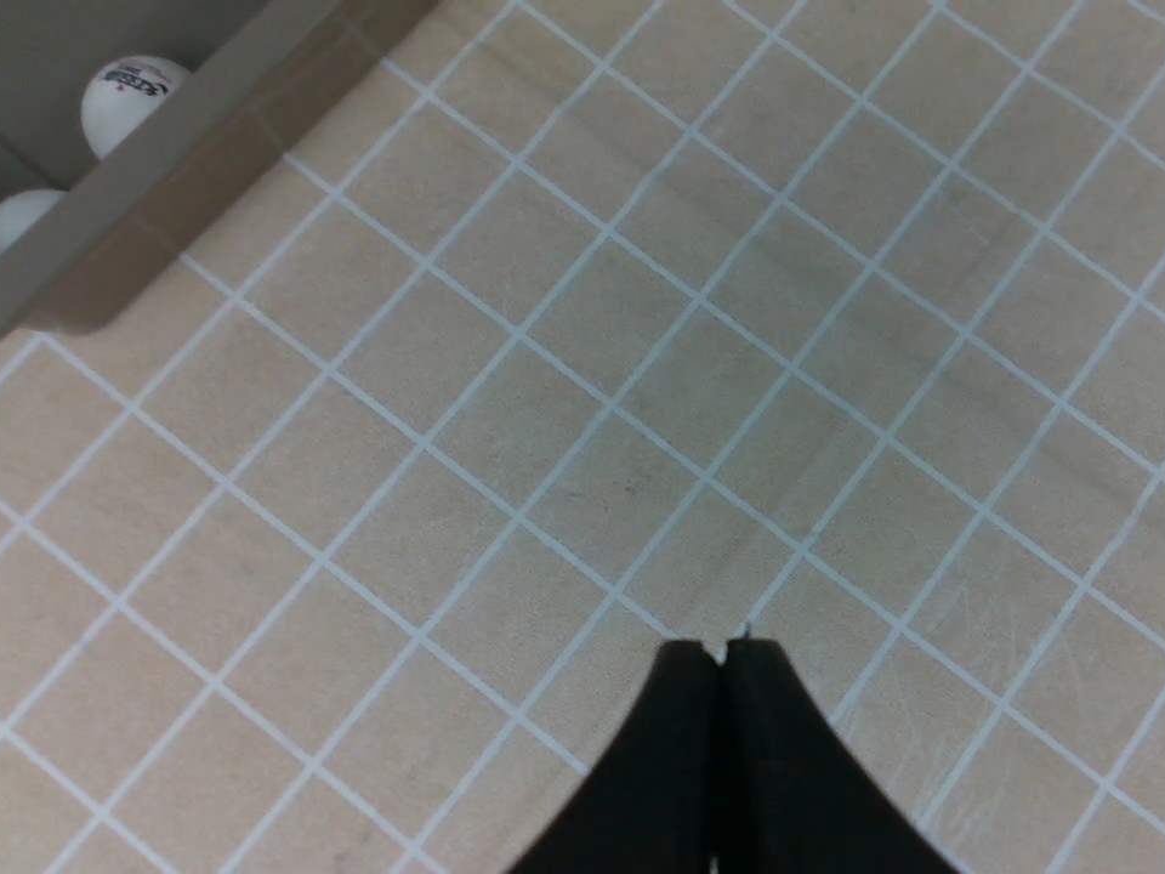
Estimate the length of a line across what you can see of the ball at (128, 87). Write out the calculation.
Physical span ~ 3.0 cm
Opposite edges: (84, 131), (159, 58)
Span in the image = sqrt((159 - 84)**2 + (131 - 58)**2) = 105 px
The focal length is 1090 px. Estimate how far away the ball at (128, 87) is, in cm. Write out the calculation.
Depth = focal length * physical span / span in the image = 1090 * 3.0 / 105 = 31.1 cm
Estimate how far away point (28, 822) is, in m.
0.316
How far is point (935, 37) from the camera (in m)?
0.389
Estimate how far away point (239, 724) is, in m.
0.325
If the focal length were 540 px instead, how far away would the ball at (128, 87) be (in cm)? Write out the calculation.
Depth = focal length * physical span / span in the image = 540 * 3.0 / 105 = 15.4 cm
